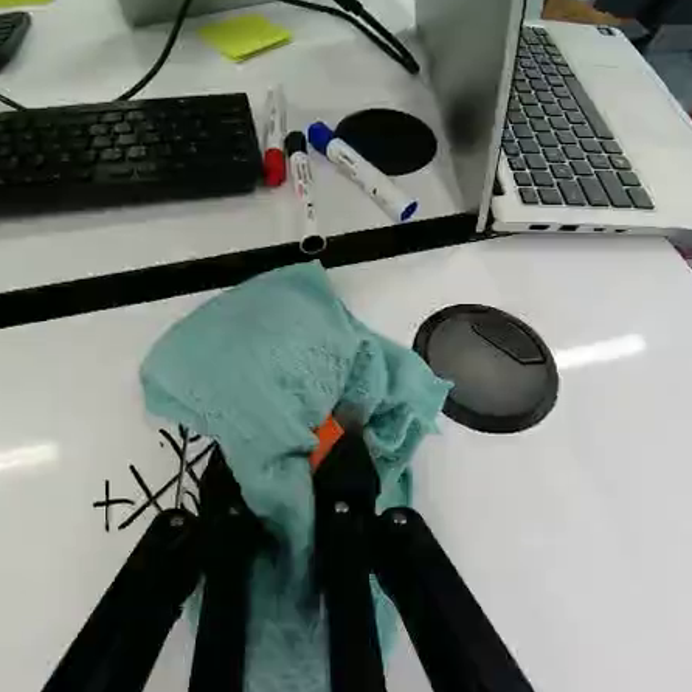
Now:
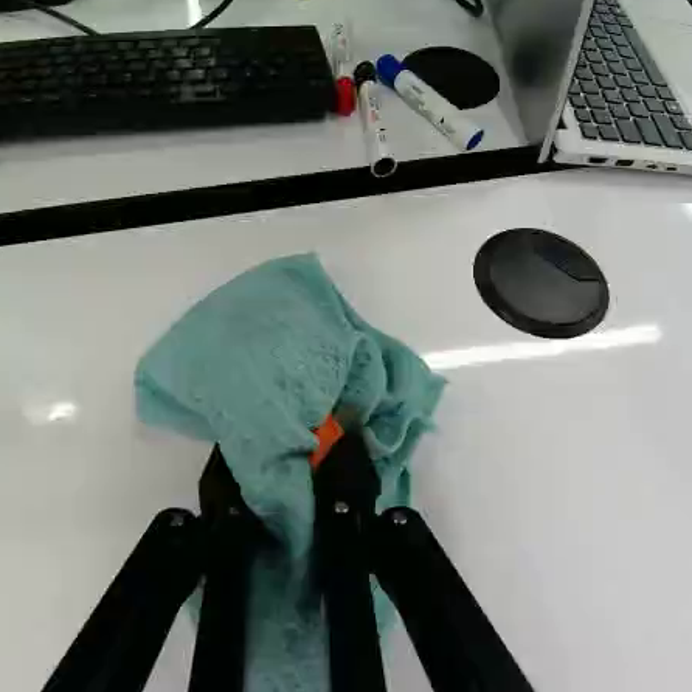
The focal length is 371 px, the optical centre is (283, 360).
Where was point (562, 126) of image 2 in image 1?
[499, 192]
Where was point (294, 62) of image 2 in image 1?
[220, 135]
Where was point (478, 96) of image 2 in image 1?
[414, 162]
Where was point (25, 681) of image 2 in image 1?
out of view
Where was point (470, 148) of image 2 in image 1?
[405, 218]
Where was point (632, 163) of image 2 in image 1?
[577, 228]
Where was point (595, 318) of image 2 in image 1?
[542, 407]
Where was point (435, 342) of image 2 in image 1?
hidden
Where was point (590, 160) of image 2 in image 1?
[531, 227]
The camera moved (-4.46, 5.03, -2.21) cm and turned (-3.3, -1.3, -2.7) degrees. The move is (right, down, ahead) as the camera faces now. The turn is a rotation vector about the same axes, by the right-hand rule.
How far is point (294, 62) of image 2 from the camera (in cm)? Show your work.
In image 1: (220, 135)
Lens distortion: small
Without the rotation = (220, 135) rotated by (3.3, 1.3, 2.7) degrees = (238, 103)
Shift in x = 238 − 294 = -56 px
Pixels from centre = 238 − 283 = -45 px
Depth = (focal length × move right − pixels from centre × move ahead) / shift = (371 × (-4.46) − (-45) × (-2.21)) / (-56) = (-1654.66 − 99.45) / (-56) = -1754.11 / (-56) = 31.3 cm
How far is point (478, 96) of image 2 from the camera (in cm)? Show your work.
In image 1: (414, 162)
Lens distortion: small
Without the rotation = (414, 162) rotated by (3.3, 1.3, 2.7) degrees = (438, 139)
Shift in y = 139 − 96 = 43 px
Pixels from centre = 139 − 360 = -221 px
Depth = (focal length × move down − pixels from centre × move ahead) / shift = (371 × 5.03 − (-221) × (-2.21)) / 43 = (1866.13 − 488.41) / 43 = 1377.72 / 43 = 32.0 cm
